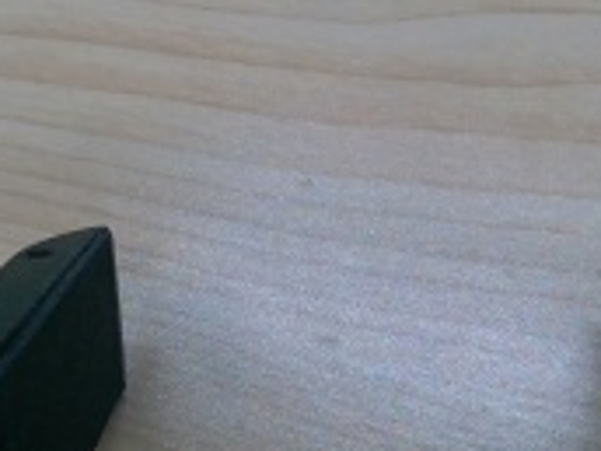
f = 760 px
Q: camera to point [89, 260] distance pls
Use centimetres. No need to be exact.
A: About 8 cm from the camera.
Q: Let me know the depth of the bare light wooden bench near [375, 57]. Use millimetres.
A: The camera is 129 mm from the bare light wooden bench near [375, 57].
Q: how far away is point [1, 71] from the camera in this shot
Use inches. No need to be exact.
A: That's 5 in.
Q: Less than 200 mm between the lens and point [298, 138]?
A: Yes
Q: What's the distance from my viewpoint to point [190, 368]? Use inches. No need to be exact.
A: Somewhere near 4 in.
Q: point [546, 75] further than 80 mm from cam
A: Yes
